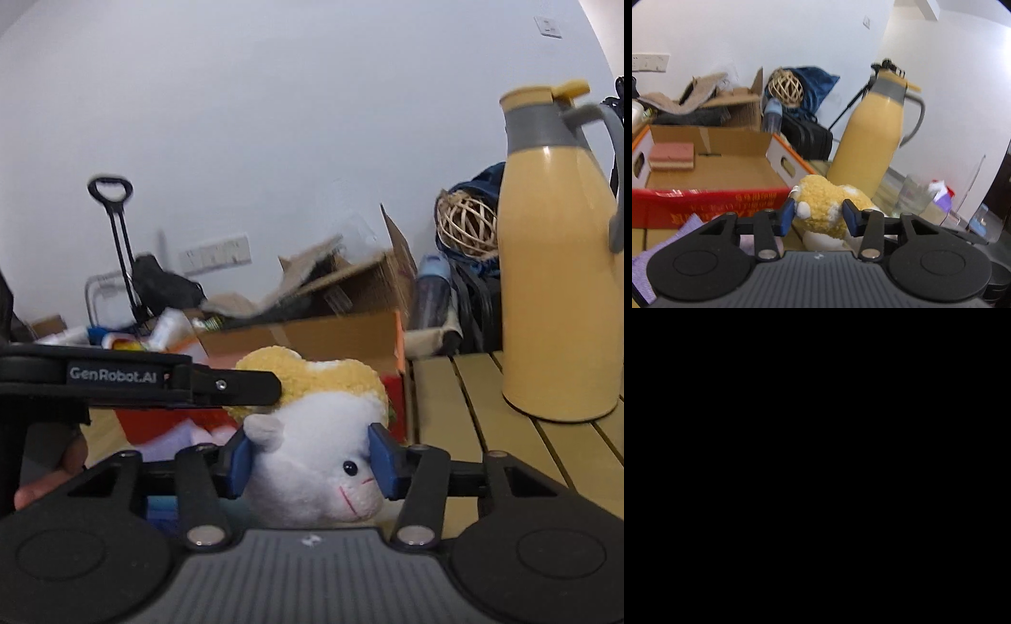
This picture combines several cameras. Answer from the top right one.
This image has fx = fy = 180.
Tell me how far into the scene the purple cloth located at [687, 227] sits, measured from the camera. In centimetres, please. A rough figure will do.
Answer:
About 15 cm from the camera.
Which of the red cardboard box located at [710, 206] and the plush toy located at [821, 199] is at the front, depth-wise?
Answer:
It looks like the plush toy is nearer.
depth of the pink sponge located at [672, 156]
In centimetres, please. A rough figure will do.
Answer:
About 26 cm.
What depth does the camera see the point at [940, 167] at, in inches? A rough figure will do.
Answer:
The camera is 69 in from the point at [940, 167].
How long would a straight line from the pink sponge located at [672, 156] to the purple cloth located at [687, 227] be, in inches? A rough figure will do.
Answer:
It comes to 8 in.
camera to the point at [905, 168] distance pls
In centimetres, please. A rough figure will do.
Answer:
That's 211 cm.
